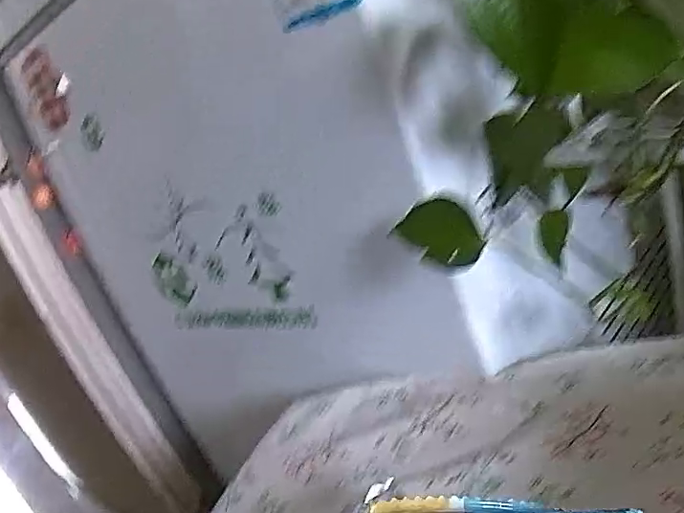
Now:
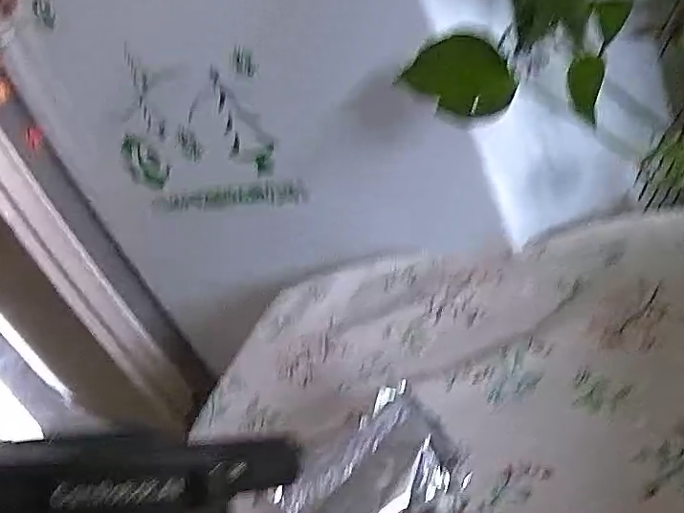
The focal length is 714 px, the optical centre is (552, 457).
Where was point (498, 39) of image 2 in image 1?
[473, 202]
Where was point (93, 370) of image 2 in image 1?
[107, 464]
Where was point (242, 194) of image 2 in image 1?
[259, 317]
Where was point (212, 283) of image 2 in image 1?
[227, 394]
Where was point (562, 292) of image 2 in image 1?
[525, 412]
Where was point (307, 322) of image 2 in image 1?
[312, 431]
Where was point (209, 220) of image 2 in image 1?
[228, 337]
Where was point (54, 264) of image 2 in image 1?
[82, 362]
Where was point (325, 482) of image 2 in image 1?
out of view
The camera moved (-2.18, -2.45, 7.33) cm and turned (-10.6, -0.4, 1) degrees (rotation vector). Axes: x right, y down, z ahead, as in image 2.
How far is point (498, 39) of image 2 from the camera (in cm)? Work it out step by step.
Match in image 1: (473, 202)
Lens distortion: too large to triangulate
Estimated depth ≈ 34.9 cm
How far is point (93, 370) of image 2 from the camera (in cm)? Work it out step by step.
Match in image 1: (107, 464)
Lens distortion: too large to triangulate
Estimated depth ≈ 80.9 cm
